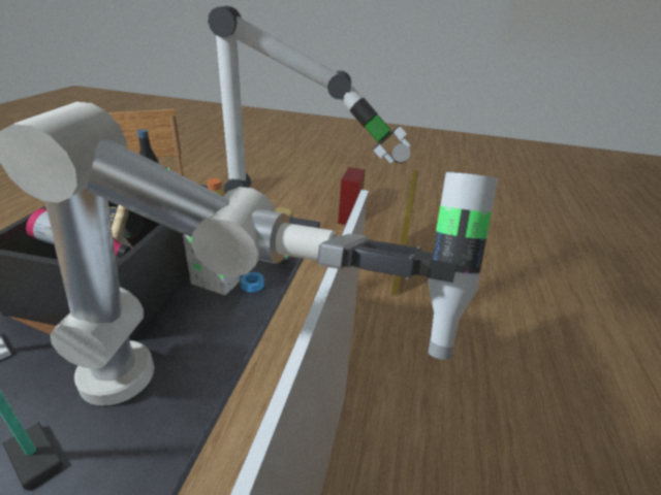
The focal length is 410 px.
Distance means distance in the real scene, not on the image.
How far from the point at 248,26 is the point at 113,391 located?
2.807 ft

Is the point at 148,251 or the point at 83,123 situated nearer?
the point at 83,123

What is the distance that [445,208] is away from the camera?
1.600 feet

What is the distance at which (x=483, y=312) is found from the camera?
87.68 inches

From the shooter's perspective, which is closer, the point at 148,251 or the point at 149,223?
the point at 148,251

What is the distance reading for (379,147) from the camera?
3.694 ft

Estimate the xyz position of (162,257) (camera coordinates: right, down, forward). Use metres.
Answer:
(-0.367, 0.021, 0.888)

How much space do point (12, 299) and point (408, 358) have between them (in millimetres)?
1553

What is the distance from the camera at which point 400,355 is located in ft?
6.356

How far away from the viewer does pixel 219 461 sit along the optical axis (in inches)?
57.72

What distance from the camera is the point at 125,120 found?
213.1 cm

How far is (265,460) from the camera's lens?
52.7cm

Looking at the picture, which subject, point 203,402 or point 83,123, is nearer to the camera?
point 83,123

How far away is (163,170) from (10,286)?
1.724ft

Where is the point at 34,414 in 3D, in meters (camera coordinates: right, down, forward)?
(-0.493, 0.278, 0.677)

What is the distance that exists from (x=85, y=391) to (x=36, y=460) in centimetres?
11.2

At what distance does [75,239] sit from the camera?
1.768ft
